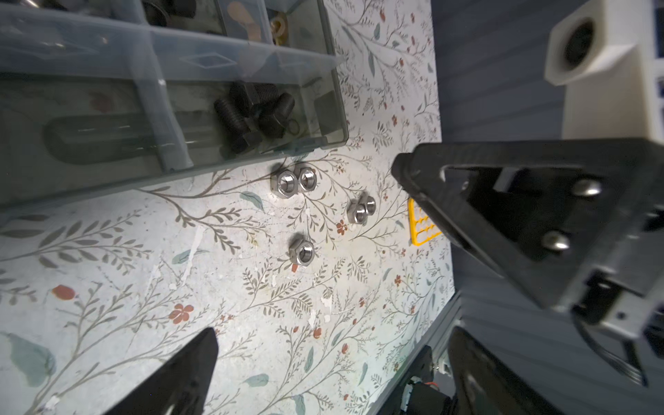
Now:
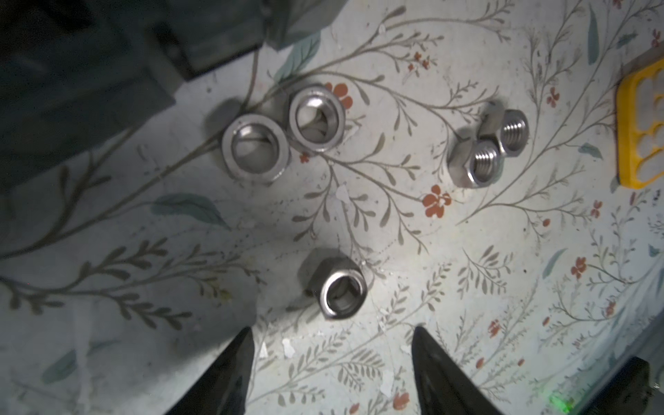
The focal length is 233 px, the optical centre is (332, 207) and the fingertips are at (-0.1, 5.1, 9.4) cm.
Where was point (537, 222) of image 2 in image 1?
[380, 250]
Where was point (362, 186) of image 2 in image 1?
[315, 211]
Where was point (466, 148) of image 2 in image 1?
[354, 207]
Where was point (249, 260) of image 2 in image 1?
[268, 230]
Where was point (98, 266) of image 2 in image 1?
[213, 212]
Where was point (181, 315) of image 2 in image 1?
[236, 247]
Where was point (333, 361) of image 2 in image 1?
[291, 295]
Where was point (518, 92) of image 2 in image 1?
[373, 191]
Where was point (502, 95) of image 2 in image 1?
[367, 190]
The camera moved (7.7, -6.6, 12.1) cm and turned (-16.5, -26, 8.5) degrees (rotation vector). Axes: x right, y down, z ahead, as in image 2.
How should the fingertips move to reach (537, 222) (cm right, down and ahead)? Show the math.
In image 1: (380, 250)
Lens distortion: small, but non-square pixels can throw off triangulation
Depth by eye: about 16.5 cm
Right of the camera = (x - centre x) * depth / focal length = (537 - 332) * 16.5 / 233 = 14.5 cm
Down from the camera = (y - centre y) * depth / focal length = (222 - 207) * 16.5 / 233 = 1.1 cm
Offset = (right, down, depth) - fingertips = (14.5, 1.1, 16.5) - (-0.1, 5.1, 9.4) = (14.6, -4.0, 7.1) cm
Is that point where the fingertips would close? no
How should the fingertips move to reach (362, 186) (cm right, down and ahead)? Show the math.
In image 1: (315, 211)
Lens distortion: small
Without the rotation = (315, 211) rotated by (16.5, 26, -8.5) degrees = (423, 133)
Disparity in x = 423 - 362 = 61 px
Pixels from centre = 423 - 332 = 91 px
Depth = (focal length * move right - pixels from centre * move ahead) / disparity = (233 * 7.7 - 91 * 12.1) / 61 = (1794.1 - 1101.1) / 61 = 693 / 61 = 11.4 cm
Right of the camera = (x - centre x) * depth / focal length = (362 - 332) * 11.4 / 233 = 1.5 cm
Down from the camera = (y - centre y) * depth / focal length = (186 - 207) * 11.4 / 233 = -1.0 cm
Offset = (right, down, depth) - fingertips = (1.5, -1.0, 11.4) - (-0.1, 5.1, 9.4) = (1.6, -6.1, 2.0) cm
Is that point where the fingertips would close? no
